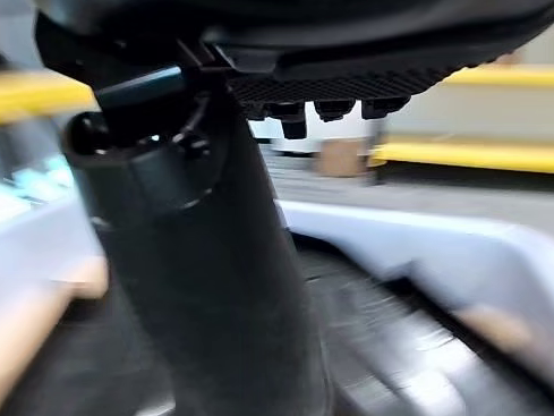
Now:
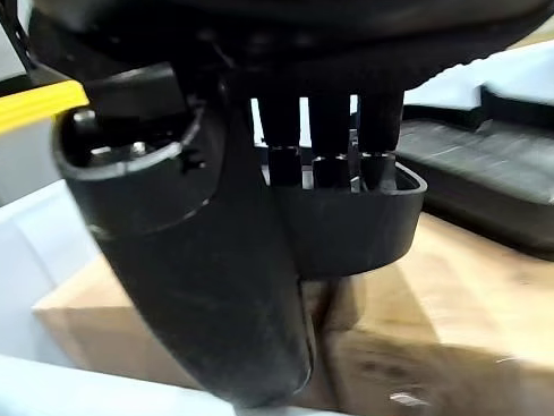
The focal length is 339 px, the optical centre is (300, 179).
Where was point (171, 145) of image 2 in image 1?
moved
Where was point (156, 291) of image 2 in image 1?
on the gripper
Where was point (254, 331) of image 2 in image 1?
on the gripper
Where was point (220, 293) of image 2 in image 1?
on the gripper
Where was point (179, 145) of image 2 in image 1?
moved
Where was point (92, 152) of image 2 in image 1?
on the gripper
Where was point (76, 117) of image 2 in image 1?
on the gripper
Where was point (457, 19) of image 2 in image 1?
on the gripper
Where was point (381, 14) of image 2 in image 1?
on the gripper
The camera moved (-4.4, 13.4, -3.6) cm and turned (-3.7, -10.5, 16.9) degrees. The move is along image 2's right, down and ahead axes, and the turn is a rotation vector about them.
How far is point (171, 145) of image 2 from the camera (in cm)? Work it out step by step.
Same point in image 1: it moved, so can't triangulate
Depth: about 5.5 cm
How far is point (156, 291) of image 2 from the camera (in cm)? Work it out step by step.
Same point in image 1: it moves with the camera, so can't triangulate
Depth: about 6.5 cm
